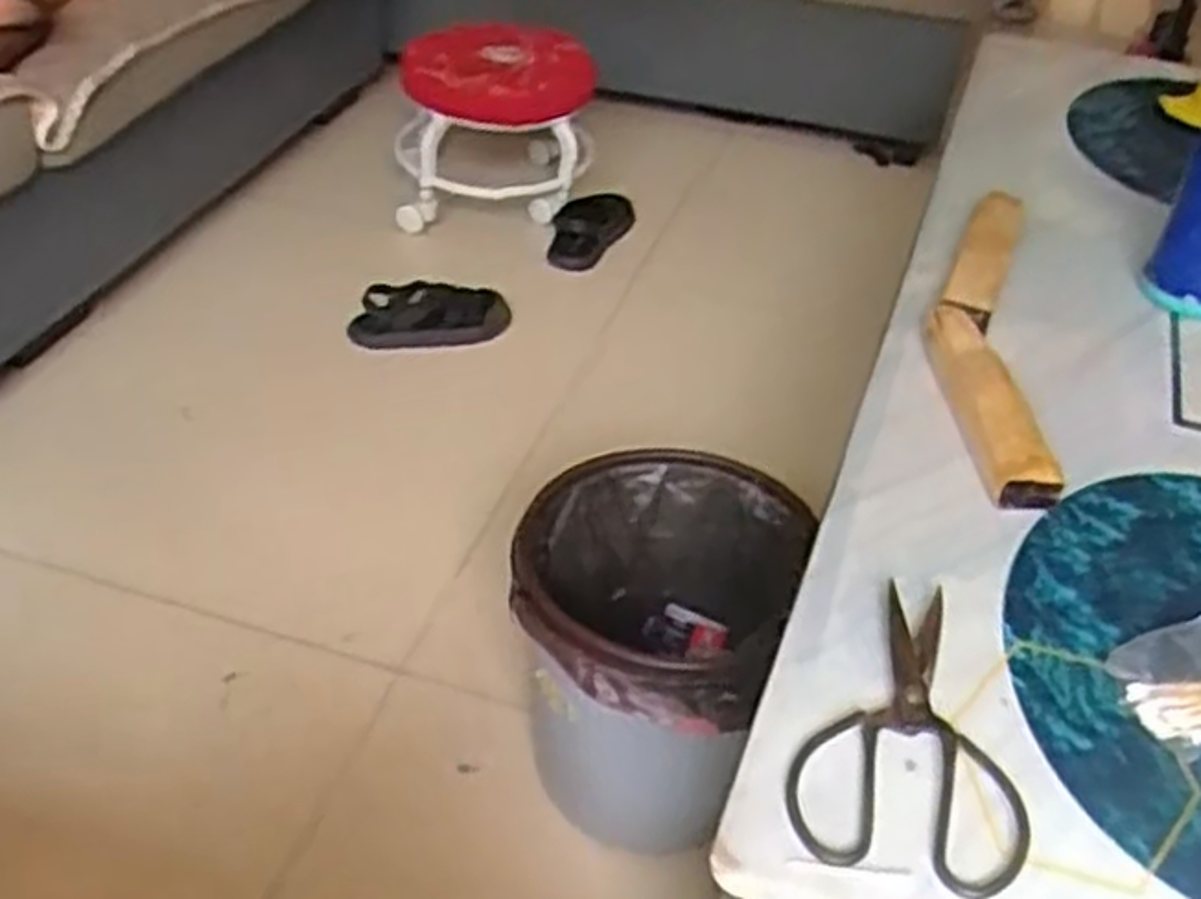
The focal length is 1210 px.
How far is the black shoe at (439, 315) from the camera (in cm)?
161.6
